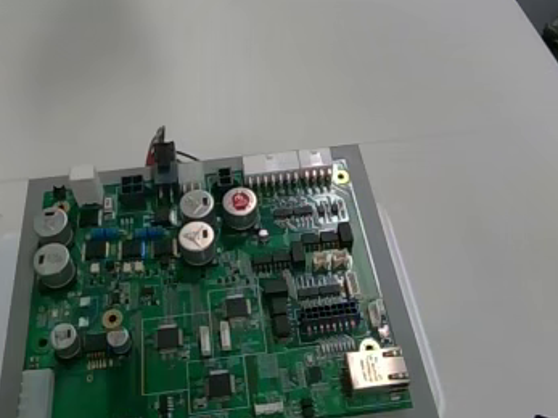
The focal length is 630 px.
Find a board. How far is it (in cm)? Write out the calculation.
Location: (291, 312)
Opposite edges: (30, 311), (373, 266)
Apparent size = sqrt((373 - 30)^2 + (311 - 266)^2) = 346 px
Physical size ≈ 17.0 cm
Depth = focal length * physical size / apparent size = 630 * 17.0 / 346 = 31.0 cm
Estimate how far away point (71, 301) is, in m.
0.312
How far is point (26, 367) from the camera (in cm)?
29.0
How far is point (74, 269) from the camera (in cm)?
32.0
